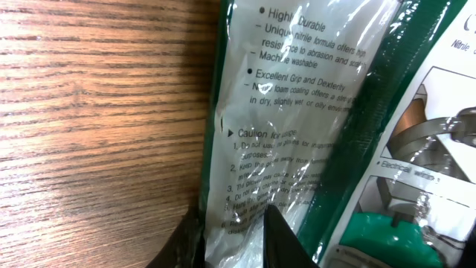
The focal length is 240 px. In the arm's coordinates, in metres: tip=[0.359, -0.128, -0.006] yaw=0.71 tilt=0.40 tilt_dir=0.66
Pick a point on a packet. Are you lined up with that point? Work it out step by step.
Packet: at (298, 45)
Spot straight below the gripper: (236, 220)
Error right in the image: about 0.021 m
Error up in the image: about 0.065 m
Image right, in the arm's axes = (cos(yaw), sin(yaw)) = (cos(0.71), sin(0.71)) = (0.758, 0.652)
Image up, in the arm's axes = (-sin(yaw), cos(yaw)) = (-0.652, 0.758)
Move = error right * image right + error up * image up = 0.021 * (0.758, 0.652) + 0.065 * (-0.652, 0.758) = (-0.026, 0.063) m
Target = tip + move = (0.359, -0.128) + (-0.026, 0.063) = (0.333, -0.065) m
Distance to move = sqrt((-0.026)^2 + 0.063^2) = 0.068 m
Lined up (within 0.02 m)? 0.068 >= 0.02, so no
